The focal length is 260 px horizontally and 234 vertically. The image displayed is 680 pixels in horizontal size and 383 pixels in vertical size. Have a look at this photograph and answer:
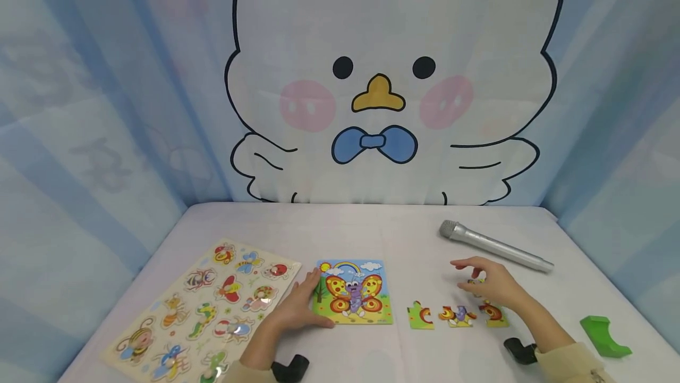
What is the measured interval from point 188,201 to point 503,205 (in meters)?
0.890

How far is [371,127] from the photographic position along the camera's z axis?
23.64 inches

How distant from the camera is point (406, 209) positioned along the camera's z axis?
2.378 feet

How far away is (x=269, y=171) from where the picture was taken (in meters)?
0.678

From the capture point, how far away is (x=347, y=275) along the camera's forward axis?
549 mm

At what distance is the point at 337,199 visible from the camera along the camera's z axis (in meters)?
0.732

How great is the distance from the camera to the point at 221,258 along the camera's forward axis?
1.909 feet

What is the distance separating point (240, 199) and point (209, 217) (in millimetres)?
92

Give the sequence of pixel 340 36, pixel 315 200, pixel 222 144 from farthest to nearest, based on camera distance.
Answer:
1. pixel 315 200
2. pixel 222 144
3. pixel 340 36

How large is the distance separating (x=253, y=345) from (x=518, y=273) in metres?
0.531

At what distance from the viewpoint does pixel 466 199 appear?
0.722 meters

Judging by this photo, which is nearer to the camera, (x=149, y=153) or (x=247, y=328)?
(x=247, y=328)

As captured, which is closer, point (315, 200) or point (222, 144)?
point (222, 144)

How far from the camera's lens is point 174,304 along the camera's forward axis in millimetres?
492

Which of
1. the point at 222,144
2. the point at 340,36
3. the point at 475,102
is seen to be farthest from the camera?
the point at 222,144

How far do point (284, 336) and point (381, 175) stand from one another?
0.450m

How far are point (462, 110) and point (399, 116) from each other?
0.128 meters

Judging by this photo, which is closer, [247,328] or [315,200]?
[247,328]

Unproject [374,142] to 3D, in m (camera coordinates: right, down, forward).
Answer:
(0.090, -0.138, 0.626)

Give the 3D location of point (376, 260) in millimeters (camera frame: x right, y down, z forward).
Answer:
(86, 166, 583)

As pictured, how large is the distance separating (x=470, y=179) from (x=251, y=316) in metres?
0.619

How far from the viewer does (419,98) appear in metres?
0.530

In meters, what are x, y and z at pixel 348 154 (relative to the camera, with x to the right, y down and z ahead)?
(0.026, -0.106, 0.628)
